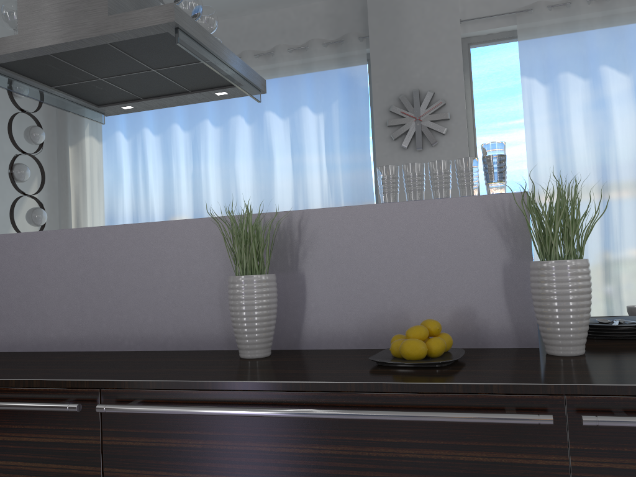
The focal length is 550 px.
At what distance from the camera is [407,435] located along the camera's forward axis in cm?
119

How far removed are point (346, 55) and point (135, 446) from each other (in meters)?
4.07

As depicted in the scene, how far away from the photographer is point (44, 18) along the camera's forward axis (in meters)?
2.16

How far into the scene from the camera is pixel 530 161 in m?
4.38

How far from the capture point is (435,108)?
445 centimetres

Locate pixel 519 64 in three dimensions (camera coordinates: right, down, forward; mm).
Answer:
(1684, -1456, 4603)

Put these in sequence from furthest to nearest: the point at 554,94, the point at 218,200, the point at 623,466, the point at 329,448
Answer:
the point at 218,200 → the point at 554,94 → the point at 329,448 → the point at 623,466

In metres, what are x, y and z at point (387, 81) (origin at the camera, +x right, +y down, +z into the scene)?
(0.59, -1.32, 4.62)

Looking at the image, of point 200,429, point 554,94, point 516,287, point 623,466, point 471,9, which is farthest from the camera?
point 471,9

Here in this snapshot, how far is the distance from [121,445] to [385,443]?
2.20 feet

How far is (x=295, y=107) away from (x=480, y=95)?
160 cm

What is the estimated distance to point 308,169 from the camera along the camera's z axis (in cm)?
490

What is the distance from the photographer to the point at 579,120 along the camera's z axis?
4.27 metres

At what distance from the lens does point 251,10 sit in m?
5.07

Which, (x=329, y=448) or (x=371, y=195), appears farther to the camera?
(x=371, y=195)

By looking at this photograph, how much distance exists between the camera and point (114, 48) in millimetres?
2233

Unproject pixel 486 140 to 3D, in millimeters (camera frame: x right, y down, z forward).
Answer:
(1425, -827, 4655)

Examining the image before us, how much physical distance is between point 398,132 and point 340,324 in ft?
10.1

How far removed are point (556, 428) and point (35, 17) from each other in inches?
90.4

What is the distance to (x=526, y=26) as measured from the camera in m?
4.42

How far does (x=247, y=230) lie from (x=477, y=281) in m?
0.75

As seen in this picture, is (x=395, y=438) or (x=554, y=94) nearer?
(x=395, y=438)

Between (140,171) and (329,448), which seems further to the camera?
(140,171)
